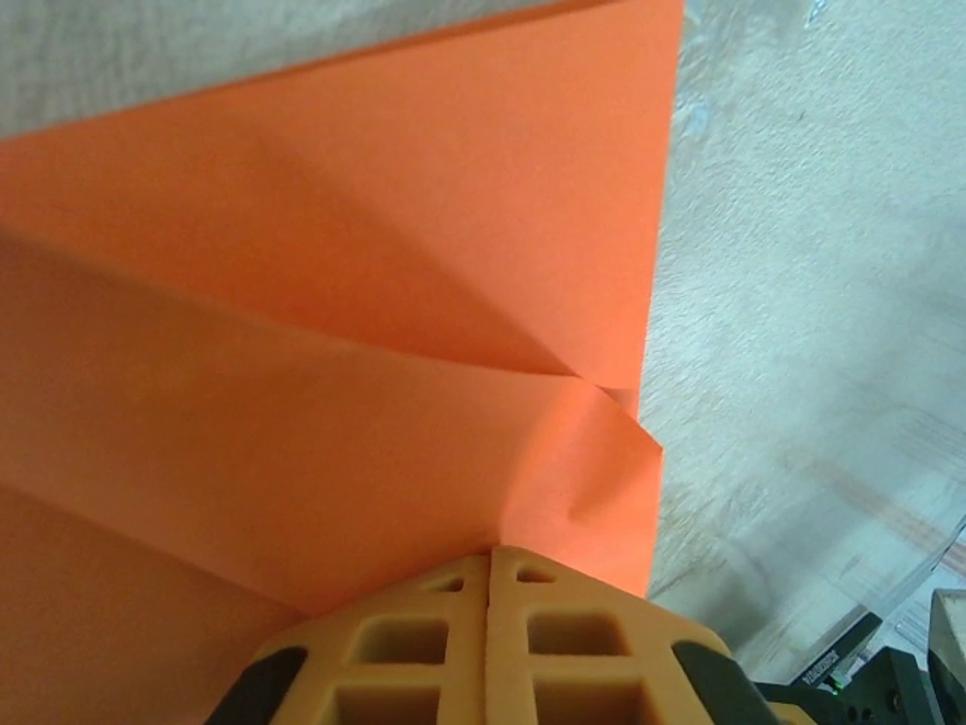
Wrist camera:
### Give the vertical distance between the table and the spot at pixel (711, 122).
0.0 cm

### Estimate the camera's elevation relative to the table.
4.8 cm

